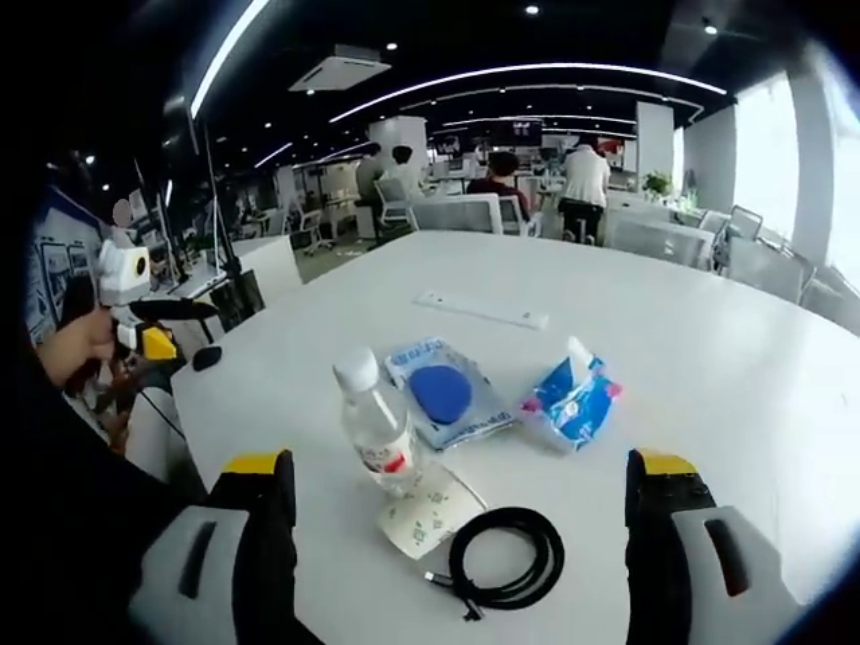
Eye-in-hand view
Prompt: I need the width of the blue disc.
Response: 7.7 cm

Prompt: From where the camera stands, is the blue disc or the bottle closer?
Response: the bottle

